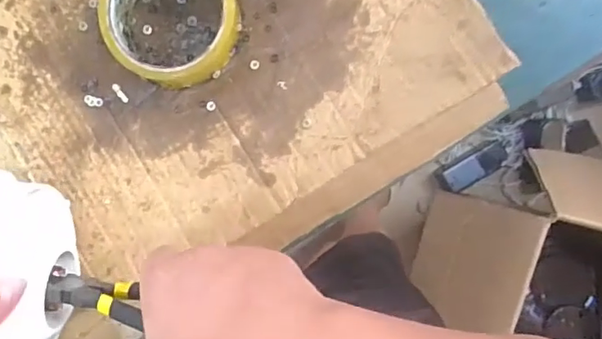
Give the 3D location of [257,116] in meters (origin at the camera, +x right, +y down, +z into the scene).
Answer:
(-0.033, -0.038, 0.390)

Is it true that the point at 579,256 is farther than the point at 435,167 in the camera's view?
No

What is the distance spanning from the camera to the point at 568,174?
4.438 ft

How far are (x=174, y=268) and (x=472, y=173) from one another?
3.245 ft

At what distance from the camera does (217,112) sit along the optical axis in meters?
0.390

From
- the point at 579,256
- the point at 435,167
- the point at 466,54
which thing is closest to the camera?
the point at 466,54

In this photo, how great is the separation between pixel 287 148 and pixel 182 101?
0.279 ft

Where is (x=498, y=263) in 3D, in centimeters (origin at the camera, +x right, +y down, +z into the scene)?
(28.4, 13.8, 83.4)

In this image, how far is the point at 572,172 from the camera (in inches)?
52.41

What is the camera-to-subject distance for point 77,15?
38.3 cm

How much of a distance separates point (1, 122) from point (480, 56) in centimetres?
34.7

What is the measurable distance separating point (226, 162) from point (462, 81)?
6.71 inches

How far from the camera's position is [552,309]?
1.030 metres

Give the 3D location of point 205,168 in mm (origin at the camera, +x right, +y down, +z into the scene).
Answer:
(-71, -1, 390)

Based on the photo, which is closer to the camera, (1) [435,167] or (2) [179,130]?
(2) [179,130]

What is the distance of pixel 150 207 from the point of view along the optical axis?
389 millimetres

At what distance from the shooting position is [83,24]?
1.260 ft

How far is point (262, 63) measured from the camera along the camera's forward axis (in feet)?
1.280

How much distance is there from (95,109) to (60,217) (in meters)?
0.094

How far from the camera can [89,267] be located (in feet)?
1.277

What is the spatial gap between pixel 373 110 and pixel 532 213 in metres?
0.496

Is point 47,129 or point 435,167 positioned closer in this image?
point 47,129

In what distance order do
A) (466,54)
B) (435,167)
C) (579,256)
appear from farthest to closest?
(435,167)
(579,256)
(466,54)
